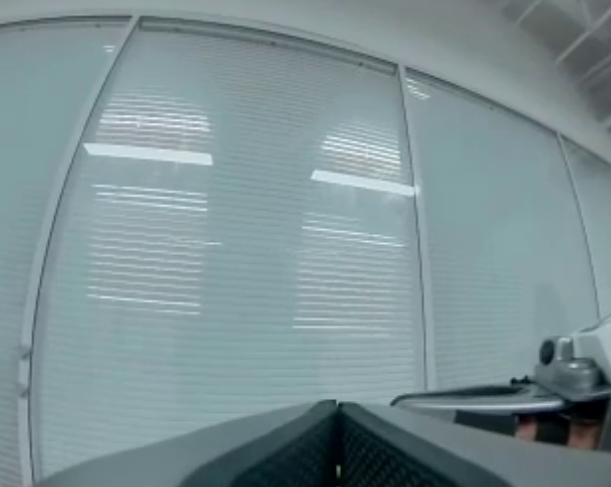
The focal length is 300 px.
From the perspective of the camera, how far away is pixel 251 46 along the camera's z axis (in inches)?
42.33

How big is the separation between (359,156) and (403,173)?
0.174 meters

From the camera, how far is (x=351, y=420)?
95 millimetres

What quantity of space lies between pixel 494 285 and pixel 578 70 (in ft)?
8.347

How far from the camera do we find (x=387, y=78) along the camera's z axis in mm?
1181

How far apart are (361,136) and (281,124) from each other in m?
0.289

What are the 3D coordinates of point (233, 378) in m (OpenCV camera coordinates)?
(-0.189, 0.348, 0.730)

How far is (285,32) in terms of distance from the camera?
3.585ft

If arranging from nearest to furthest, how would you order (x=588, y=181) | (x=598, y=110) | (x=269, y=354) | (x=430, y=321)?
1. (x=269, y=354)
2. (x=430, y=321)
3. (x=588, y=181)
4. (x=598, y=110)

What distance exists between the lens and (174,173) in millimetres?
853

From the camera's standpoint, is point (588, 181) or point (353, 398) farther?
point (588, 181)

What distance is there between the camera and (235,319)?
2.543 ft

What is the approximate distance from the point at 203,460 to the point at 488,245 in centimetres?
121.5

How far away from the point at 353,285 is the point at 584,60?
3019 mm

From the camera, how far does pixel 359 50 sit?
1.155m

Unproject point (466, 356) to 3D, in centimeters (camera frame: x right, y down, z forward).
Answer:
(53.5, 38.1, 87.9)

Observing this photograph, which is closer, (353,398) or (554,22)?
(353,398)

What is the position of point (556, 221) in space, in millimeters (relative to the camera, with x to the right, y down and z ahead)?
(1219, -118, 1184)

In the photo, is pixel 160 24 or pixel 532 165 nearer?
pixel 160 24

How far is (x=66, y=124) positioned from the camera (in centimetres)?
80.5

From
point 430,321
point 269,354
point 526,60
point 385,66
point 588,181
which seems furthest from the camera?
point 526,60

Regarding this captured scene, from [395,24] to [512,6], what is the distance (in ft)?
4.569

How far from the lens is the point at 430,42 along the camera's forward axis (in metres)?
1.349
